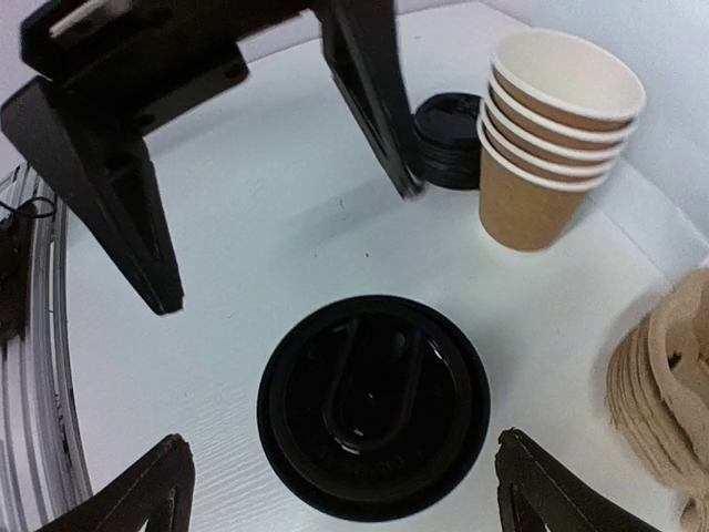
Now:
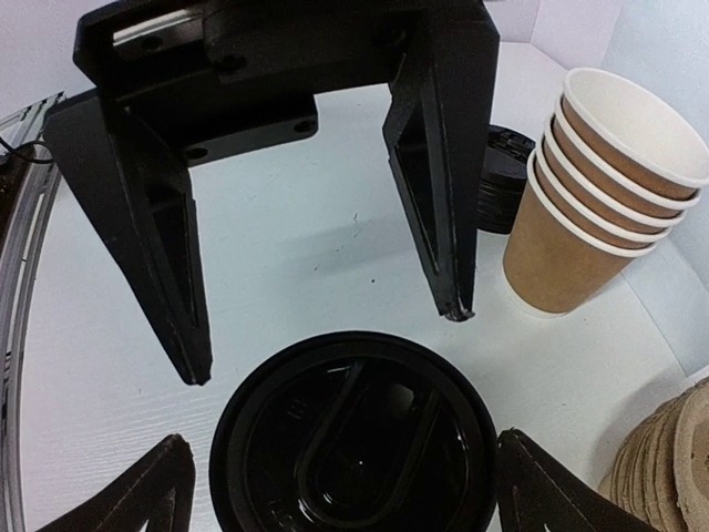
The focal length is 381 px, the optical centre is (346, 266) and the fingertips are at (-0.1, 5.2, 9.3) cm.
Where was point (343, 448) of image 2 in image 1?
[356, 387]
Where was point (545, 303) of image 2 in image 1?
[523, 244]
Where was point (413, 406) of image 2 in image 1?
[406, 345]
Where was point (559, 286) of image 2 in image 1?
[531, 227]
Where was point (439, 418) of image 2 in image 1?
[426, 350]
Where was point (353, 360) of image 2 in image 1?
[351, 318]
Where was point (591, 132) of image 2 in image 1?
[519, 92]
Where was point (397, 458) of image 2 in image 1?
[400, 385]
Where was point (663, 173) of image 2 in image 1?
[589, 114]
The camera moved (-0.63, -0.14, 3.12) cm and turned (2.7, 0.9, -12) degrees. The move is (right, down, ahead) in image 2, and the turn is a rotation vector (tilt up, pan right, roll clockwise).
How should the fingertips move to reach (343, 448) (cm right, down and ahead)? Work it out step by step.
In image 1: (356, 387)
Lens distortion: too large to triangulate
Depth by eye: about 9.6 cm
Right of the camera: about -0.1 cm
Down from the camera: about 4.9 cm
Offset = (right, down, depth) - fingertips = (-0.1, 4.9, 9.6) - (-0.1, 5.2, 9.3) = (0.0, -0.3, 0.3) cm
Between the fingers? yes
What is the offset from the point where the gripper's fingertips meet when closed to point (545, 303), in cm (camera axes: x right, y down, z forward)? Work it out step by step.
In image 1: (523, 244)
Lens distortion: too large to triangulate
Depth by eye: about 21.6 cm
Right of the camera: about 12.5 cm
Down from the camera: about 2.3 cm
Offset = (right, down, depth) - fingertips = (12.5, 2.3, 21.6) - (-0.1, 5.2, 9.3) = (12.6, -2.9, 12.3) cm
Between the fingers? no
